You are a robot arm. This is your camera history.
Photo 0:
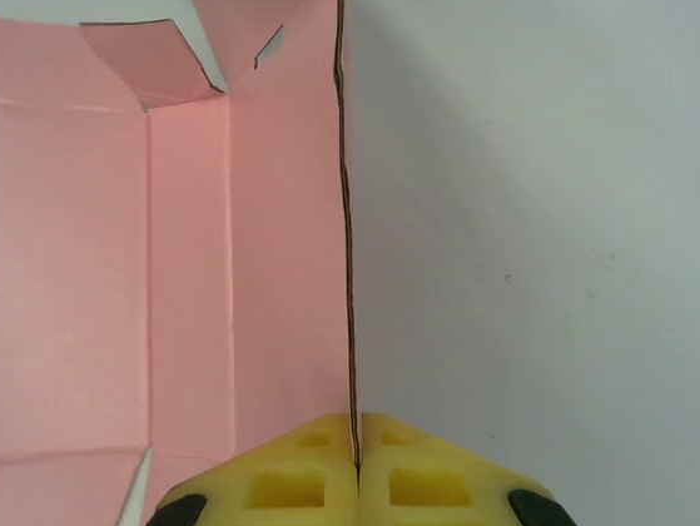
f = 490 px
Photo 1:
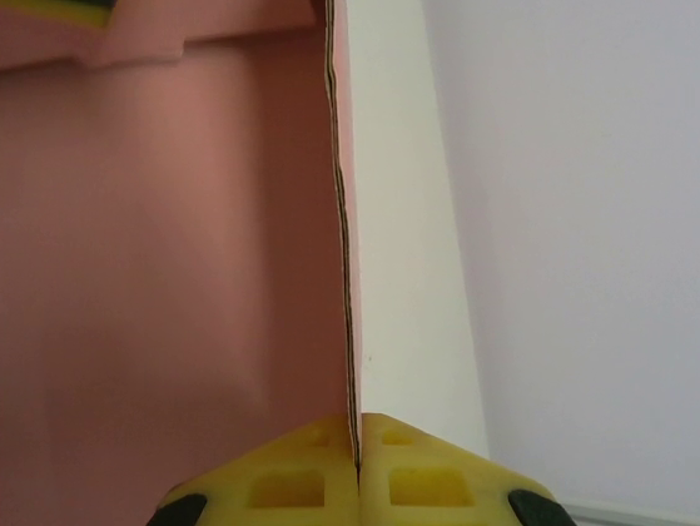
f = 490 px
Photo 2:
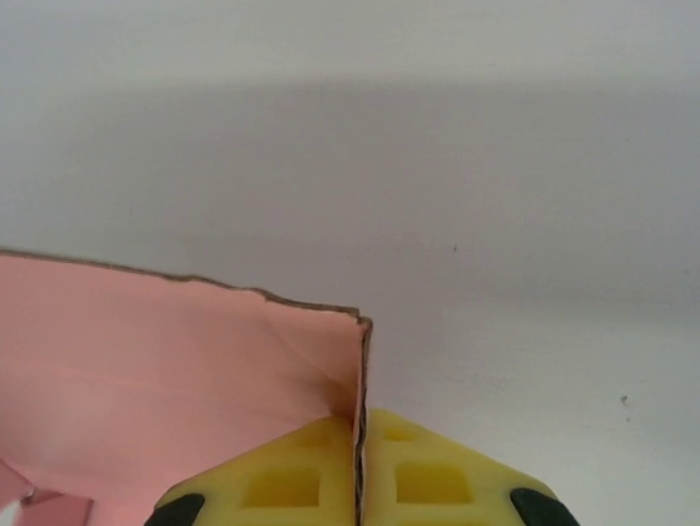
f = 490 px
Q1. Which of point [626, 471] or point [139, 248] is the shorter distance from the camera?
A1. Point [626, 471]

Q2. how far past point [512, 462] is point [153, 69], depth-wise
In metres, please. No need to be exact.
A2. 0.11 m

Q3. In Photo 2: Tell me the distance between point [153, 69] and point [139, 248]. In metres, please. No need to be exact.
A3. 0.12 m

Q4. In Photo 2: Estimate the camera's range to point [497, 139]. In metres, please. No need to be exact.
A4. 0.24 m

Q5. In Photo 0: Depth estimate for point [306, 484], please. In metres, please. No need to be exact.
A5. 0.07 m

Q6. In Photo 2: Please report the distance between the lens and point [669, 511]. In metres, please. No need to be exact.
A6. 0.19 m

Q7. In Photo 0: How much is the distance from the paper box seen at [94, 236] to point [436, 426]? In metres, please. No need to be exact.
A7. 0.18 m

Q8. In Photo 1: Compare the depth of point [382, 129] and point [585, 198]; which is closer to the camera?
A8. Point [382, 129]

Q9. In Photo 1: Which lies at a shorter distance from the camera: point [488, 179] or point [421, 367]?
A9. Point [421, 367]

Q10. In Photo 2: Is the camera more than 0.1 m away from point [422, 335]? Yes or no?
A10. Yes

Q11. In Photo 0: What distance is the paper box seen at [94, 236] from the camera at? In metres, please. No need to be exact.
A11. 0.19 m

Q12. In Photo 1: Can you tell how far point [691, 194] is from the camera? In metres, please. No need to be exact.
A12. 0.46 m

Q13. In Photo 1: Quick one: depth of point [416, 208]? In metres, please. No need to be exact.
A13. 0.43 m

